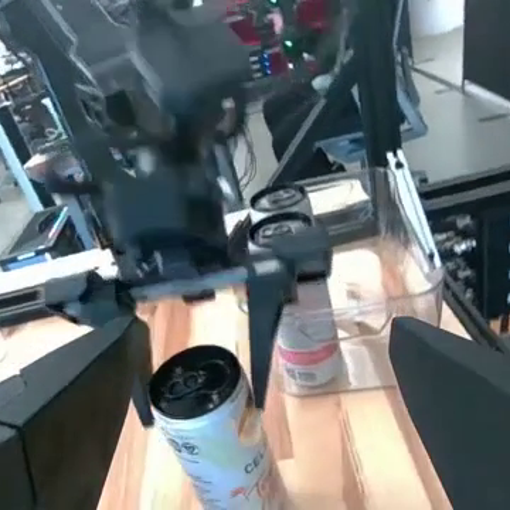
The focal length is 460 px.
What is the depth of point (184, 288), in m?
0.281
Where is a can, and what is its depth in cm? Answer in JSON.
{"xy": [203, 408], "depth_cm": 24.6}
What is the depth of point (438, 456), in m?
0.088
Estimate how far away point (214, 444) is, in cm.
25.2
